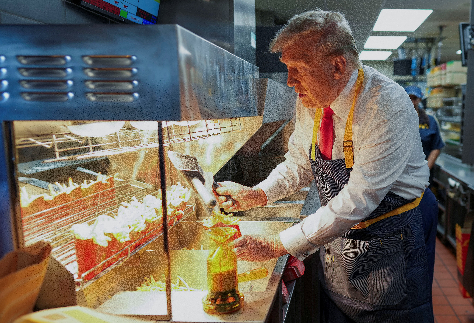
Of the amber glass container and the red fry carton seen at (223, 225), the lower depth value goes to the amber glass container.
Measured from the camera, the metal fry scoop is 120 centimeters away.
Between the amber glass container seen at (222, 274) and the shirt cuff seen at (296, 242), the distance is 31 centimeters.
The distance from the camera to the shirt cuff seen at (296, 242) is 131 centimeters.
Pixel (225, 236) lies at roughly 109 centimeters from the camera.
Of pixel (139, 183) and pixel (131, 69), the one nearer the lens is pixel (131, 69).
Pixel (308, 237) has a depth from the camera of 132 centimeters.
